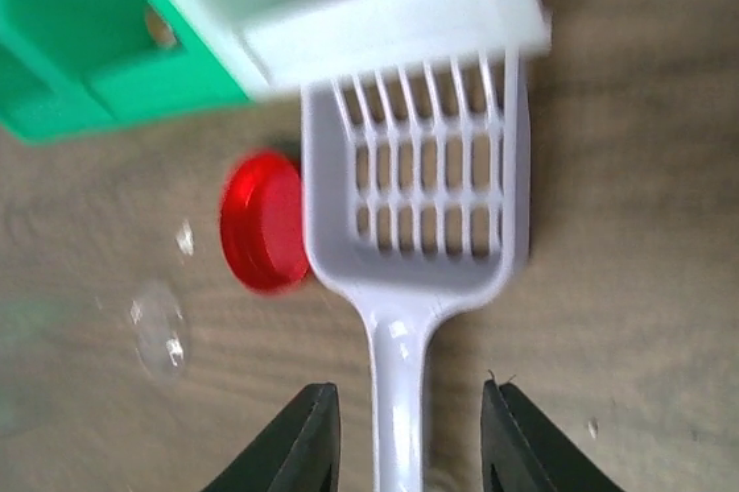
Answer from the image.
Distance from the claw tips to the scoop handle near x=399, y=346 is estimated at eight centimetres.
